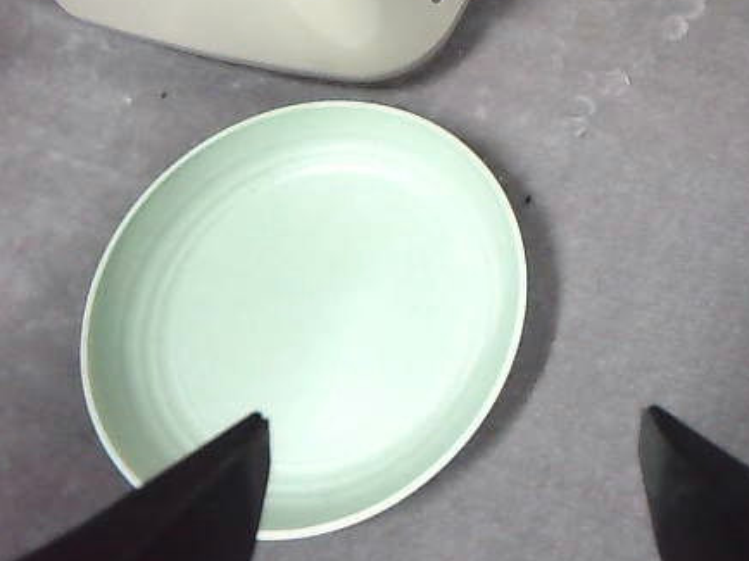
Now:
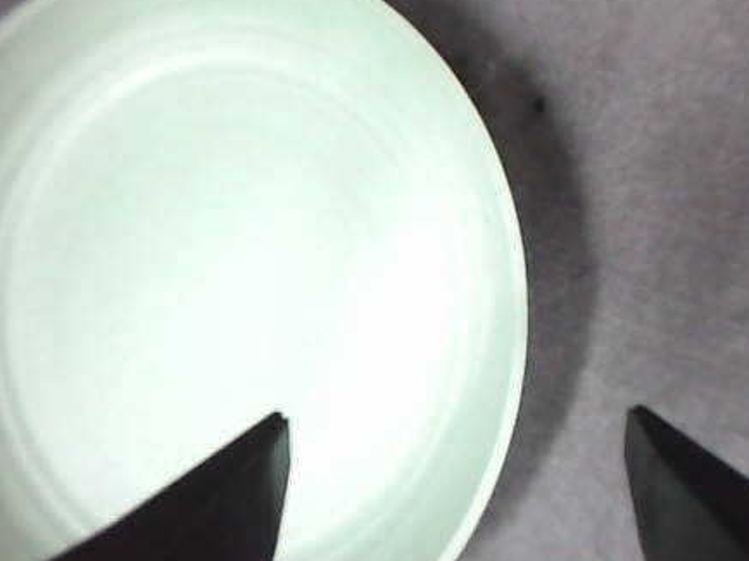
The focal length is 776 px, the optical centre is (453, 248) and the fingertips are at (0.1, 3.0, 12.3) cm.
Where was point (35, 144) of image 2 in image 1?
[207, 215]
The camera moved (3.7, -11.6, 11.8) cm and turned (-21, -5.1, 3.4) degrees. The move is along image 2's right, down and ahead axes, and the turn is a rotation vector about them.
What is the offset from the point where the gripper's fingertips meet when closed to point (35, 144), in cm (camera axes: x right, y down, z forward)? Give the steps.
In image 1: (207, 215)
Lens distortion: small
Without the rotation = (207, 215) rotated by (21, 5.1, -3.4) degrees = (254, -69)
Parallax in x = 254 - 35 = 219 px
Pixels from centre = 254 - 453 = -199 px
Depth = (focal length * move right - pixels from centre * move ahead) / parallax = (776 * 3.7 - (-199) * 11.8) / 219 = (2871.2 - (-2348.2)) / 219 = 5219.4 / 219 = 23.8 cm
Right of the camera = (x - centre x) * depth / focal length = (35 - 453) * 23.8 / 776 = -12.8 cm
Down from the camera = (y - centre y) * depth / focal length = (144 - 248) * 23.8 / 776 = -3.2 cm
From the fingertips = (right, down, depth) - fingertips = (-12.8, -3.2, 23.8) - (0.1, 3.0, 12.3) = (-12.9, -6.2, 11.5) cm
Between the fingers? no
